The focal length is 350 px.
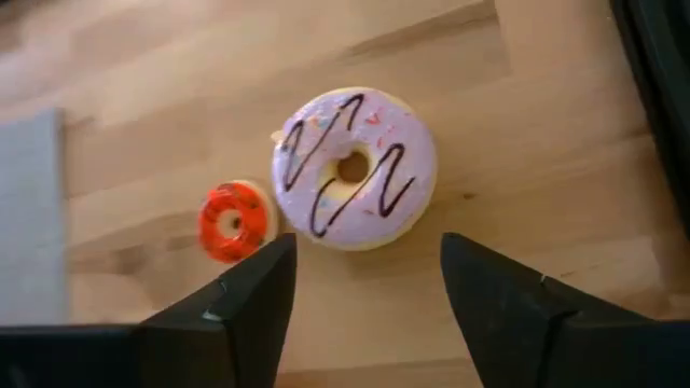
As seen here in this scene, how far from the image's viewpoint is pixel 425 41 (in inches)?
7.60

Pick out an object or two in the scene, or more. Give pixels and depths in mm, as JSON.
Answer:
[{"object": "tiny red donut", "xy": [233, 220], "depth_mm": 197}, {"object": "pink-white donut", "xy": [354, 167], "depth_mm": 183}]

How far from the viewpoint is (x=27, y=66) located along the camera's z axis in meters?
0.28

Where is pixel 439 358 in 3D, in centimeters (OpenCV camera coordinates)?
(4.9, 8.3, 17.7)

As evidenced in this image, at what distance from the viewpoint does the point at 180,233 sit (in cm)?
22.7

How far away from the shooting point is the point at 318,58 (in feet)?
0.69

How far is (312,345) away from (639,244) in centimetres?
16.9

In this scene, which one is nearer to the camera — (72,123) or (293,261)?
(293,261)

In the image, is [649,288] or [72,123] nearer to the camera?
[649,288]

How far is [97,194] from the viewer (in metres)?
0.25

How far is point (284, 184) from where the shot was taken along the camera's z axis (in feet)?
0.57

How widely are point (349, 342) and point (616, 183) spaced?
15.3 cm

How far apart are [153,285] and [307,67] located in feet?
0.56

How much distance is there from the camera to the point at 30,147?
27.5 cm

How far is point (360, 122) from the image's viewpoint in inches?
6.48

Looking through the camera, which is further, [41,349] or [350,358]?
[350,358]

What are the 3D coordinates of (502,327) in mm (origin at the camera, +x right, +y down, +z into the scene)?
(34, 28, 74)

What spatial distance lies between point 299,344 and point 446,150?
0.443 ft
